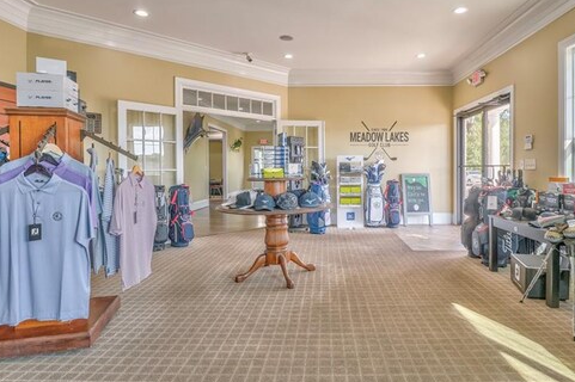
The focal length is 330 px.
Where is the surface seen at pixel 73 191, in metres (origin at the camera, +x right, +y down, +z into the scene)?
(-1.36, -0.01, 2.32)

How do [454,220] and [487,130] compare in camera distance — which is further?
[454,220]

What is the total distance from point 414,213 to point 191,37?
5242mm

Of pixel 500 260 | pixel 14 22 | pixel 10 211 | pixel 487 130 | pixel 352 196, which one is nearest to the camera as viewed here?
pixel 10 211

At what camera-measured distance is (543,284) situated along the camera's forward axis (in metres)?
2.80

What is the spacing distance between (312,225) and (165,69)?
364 centimetres

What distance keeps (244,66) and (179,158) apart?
2158mm

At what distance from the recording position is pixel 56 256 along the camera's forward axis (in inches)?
92.2

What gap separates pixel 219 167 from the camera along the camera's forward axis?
12.9 m

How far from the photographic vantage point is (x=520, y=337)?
223cm

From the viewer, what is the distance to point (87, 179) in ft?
8.08

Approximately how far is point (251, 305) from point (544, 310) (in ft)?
8.21

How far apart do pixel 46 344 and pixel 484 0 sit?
5.27m

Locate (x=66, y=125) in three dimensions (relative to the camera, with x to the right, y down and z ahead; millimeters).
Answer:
(-1547, -472, 2527)

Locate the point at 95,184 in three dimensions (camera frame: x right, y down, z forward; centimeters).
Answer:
(-135, -6, 254)

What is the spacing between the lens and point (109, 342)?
2541mm

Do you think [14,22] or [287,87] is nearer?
[14,22]

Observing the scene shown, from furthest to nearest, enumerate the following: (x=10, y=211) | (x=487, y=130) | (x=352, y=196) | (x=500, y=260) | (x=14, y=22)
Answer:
(x=352, y=196) → (x=487, y=130) → (x=14, y=22) → (x=500, y=260) → (x=10, y=211)

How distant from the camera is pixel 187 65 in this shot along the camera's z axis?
5.79 meters

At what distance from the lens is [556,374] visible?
1.81 meters

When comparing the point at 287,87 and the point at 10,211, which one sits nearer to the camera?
the point at 10,211

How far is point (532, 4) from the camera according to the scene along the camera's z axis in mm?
3586

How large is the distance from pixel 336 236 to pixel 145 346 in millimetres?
3865
